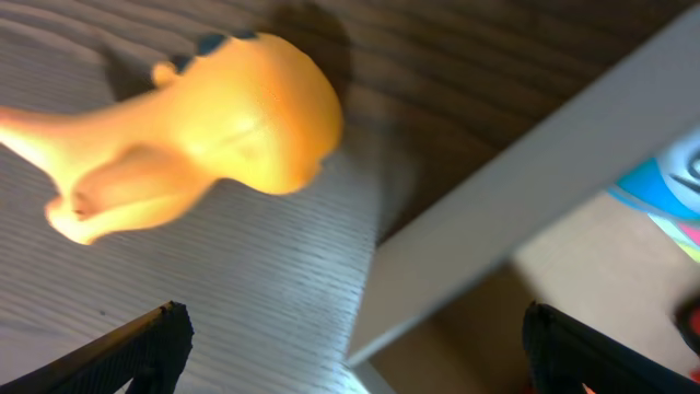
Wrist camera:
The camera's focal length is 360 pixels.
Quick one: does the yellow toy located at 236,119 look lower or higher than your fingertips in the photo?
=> Higher
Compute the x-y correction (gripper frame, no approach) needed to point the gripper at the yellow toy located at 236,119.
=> 4.3 centimeters to the left, then 4.0 centimeters up
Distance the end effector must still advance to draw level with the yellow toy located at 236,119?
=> About 6.2 centimeters
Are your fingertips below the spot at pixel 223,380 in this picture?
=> No
